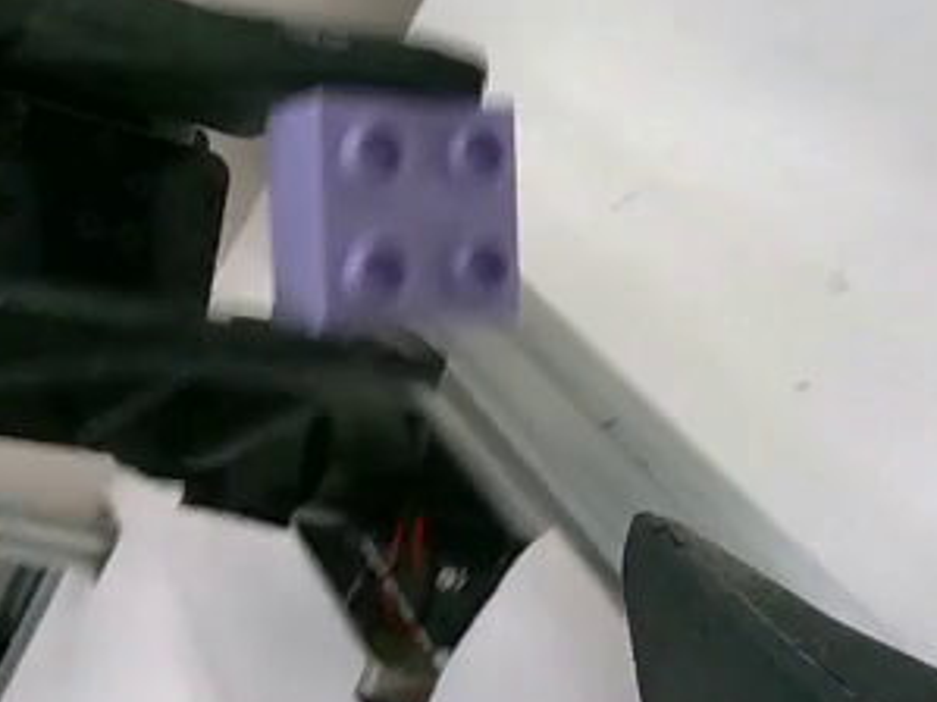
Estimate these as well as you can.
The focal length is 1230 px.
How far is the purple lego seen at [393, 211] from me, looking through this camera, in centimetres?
16.7 centimetres
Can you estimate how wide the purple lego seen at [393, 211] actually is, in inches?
1.4 inches
